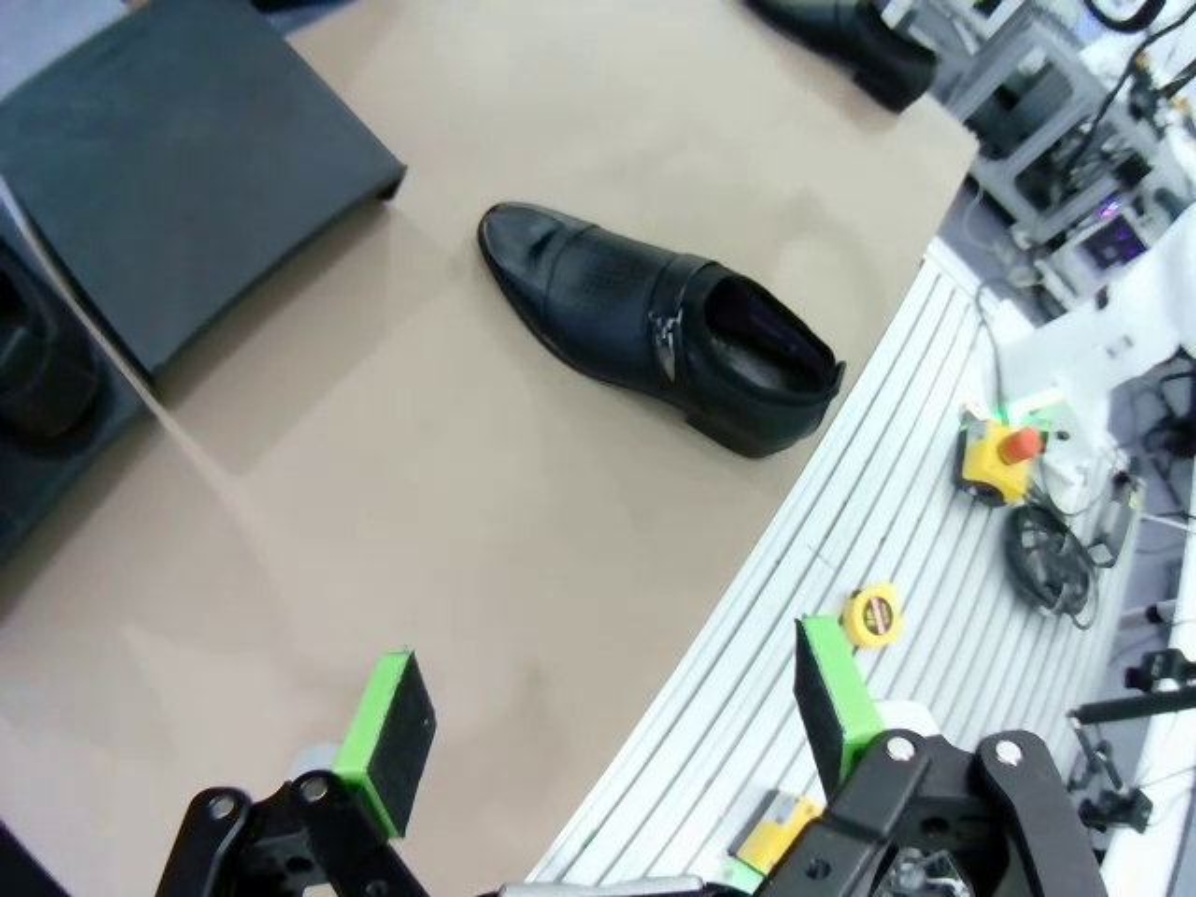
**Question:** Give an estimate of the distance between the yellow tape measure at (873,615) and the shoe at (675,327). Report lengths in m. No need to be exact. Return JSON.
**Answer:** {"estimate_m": 0.38}

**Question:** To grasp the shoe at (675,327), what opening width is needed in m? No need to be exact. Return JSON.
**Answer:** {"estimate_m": 0.10}

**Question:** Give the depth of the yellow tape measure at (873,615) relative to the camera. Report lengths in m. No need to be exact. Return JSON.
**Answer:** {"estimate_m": 0.62}

